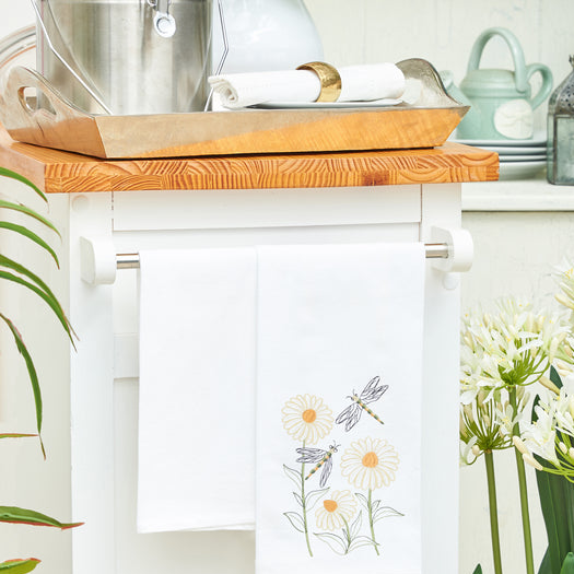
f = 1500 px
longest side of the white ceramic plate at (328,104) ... 0.17 m.
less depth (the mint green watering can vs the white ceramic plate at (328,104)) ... The white ceramic plate.
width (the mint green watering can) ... 0.17 m.
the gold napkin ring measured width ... 0.05 m.
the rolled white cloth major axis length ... 0.20 m.
